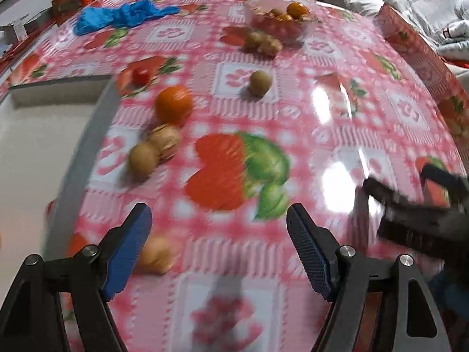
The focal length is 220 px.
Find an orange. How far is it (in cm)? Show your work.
Location: (173, 103)
Opposite edges: (155, 105), (193, 105)
Size in pixels = 193 - 155 = 38 px
Real size ≈ 3.4 cm
Depth = focal length · real size / size in pixels = 220 · 3.4 / 38 = 19.7 cm
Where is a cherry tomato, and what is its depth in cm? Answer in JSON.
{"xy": [141, 74], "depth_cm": 23.9}
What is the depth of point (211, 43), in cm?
30.5
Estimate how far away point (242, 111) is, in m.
0.222
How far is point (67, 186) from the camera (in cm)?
13.8
